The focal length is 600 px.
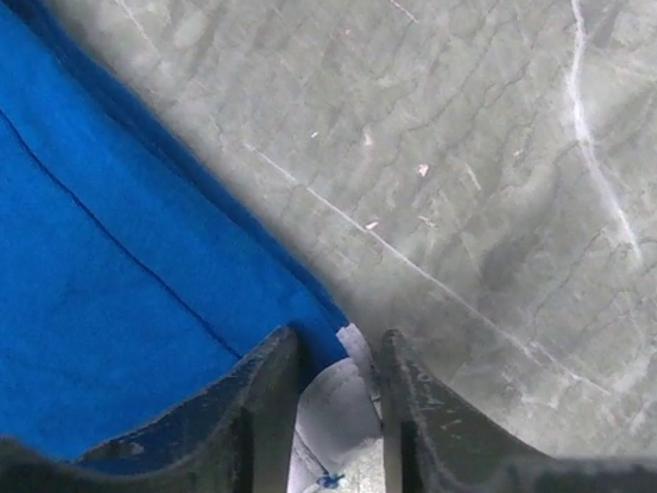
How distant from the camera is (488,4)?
132mm

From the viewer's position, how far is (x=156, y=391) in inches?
6.25

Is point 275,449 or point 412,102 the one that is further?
point 412,102

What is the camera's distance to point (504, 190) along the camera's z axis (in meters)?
0.139

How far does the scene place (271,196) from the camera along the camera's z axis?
150mm

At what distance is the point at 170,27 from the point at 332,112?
0.043 metres

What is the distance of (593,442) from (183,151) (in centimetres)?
12.6

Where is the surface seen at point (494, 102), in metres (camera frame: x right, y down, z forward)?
(0.038, -0.033, 0.136)

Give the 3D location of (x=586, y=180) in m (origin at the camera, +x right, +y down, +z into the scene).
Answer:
(0.059, -0.015, 0.136)

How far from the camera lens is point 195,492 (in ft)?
0.197

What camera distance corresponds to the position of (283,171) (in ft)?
0.485

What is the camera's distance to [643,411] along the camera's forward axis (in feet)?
0.471

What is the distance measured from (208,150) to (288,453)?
0.074 m

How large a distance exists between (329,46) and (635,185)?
0.077 meters

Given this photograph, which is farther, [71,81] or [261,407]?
[71,81]

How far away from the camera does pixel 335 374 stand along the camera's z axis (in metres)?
0.146

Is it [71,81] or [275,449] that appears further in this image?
[71,81]

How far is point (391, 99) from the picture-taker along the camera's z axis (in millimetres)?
140

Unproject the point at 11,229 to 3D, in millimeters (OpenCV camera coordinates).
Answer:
(-80, -4, 156)

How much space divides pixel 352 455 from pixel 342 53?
0.098 metres

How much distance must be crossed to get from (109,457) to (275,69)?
0.324ft
